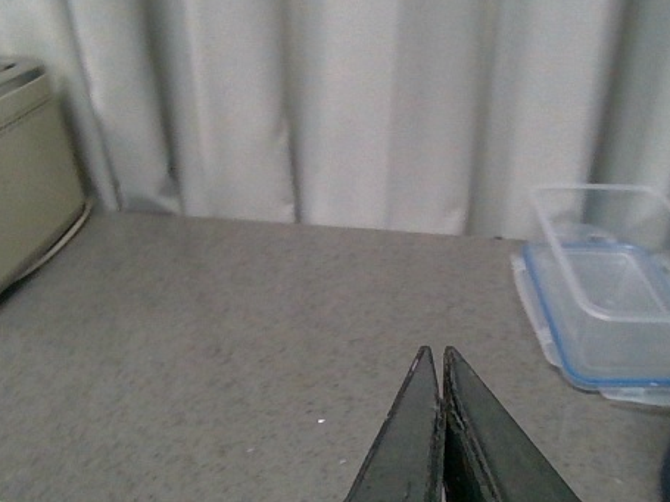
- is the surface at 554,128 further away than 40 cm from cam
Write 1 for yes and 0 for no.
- 1
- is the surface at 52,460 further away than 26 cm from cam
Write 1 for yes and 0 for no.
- 1
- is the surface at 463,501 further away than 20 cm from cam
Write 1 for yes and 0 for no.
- 0
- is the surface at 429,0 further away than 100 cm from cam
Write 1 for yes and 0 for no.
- 0
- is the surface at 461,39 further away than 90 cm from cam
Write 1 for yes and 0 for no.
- 0
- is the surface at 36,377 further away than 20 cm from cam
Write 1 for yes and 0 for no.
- 1
